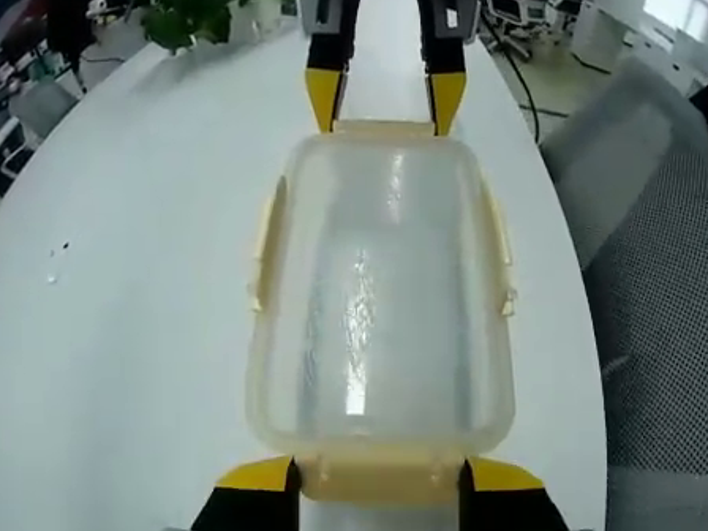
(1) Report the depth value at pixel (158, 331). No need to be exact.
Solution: About 25 cm from the camera.
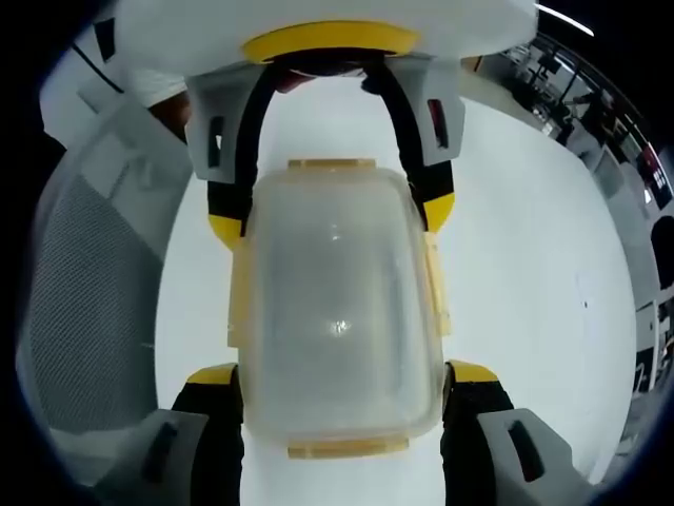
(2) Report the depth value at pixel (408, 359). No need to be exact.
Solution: About 13 cm from the camera.
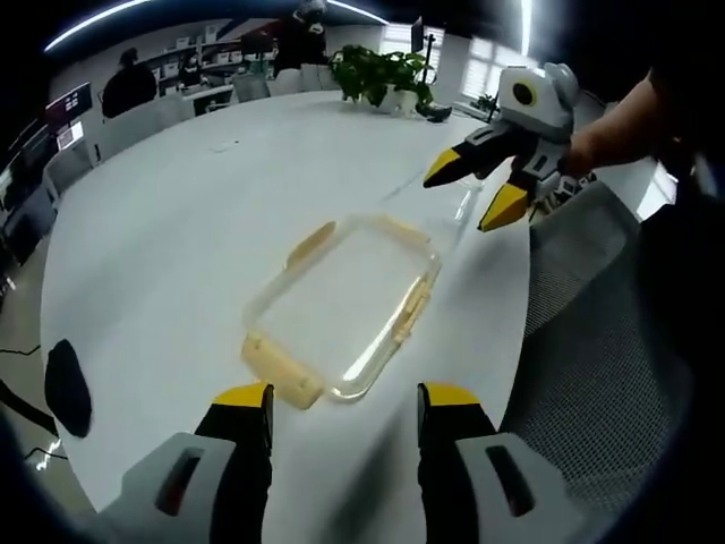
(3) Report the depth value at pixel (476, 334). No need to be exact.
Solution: About 19 cm from the camera.
